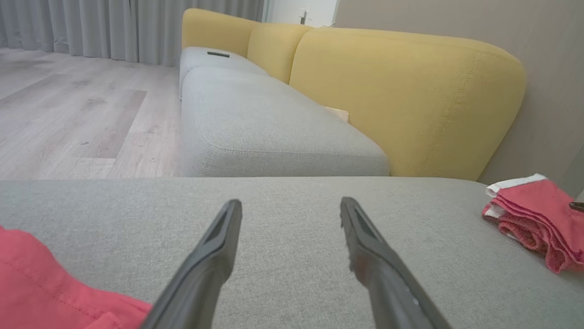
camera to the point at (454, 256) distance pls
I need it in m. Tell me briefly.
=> Approximately 0.290 meters.
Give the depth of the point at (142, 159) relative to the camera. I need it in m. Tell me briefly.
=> Maybe 1.080 meters.
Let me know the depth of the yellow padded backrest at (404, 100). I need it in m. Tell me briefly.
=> Close to 0.783 meters.
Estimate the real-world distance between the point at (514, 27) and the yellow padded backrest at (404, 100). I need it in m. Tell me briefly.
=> Approximately 0.422 meters.
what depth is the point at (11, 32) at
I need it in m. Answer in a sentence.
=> That's 2.519 meters.
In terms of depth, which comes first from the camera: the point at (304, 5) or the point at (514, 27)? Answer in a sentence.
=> The nearer one is the point at (514, 27).
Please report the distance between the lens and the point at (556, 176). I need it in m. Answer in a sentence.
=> It's roughly 0.676 meters from the lens.
